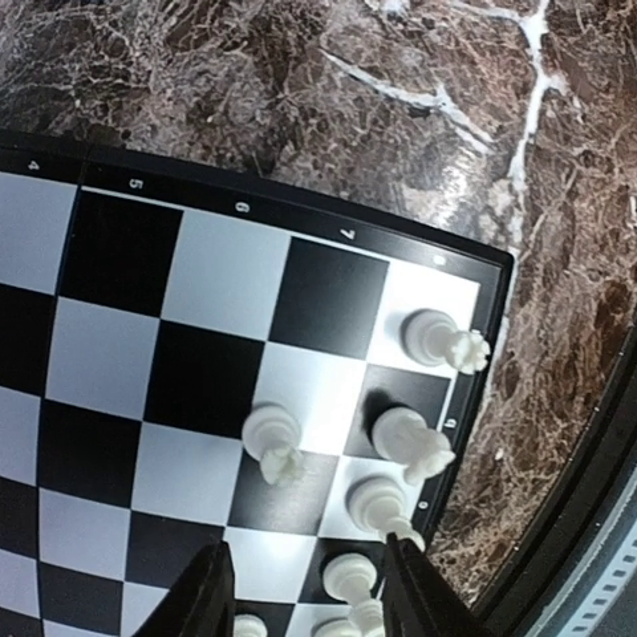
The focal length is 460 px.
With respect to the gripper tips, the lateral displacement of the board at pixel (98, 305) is 6 cm left.
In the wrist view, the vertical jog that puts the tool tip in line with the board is 4 cm up.
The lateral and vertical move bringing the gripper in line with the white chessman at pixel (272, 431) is 1 cm left and 0 cm up.
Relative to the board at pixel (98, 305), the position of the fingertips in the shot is lower.
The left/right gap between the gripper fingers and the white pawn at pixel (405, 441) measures 3 cm right.
